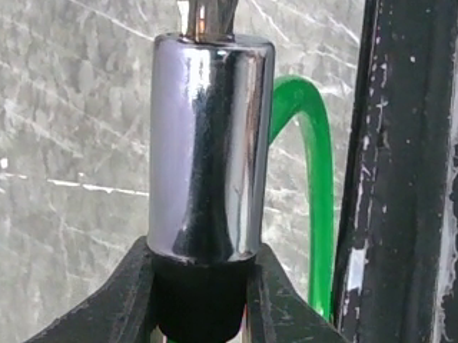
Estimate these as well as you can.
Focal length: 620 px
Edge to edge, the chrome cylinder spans 0.8in.
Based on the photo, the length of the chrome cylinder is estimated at 1.5in.
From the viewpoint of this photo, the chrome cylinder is 4.1in away.
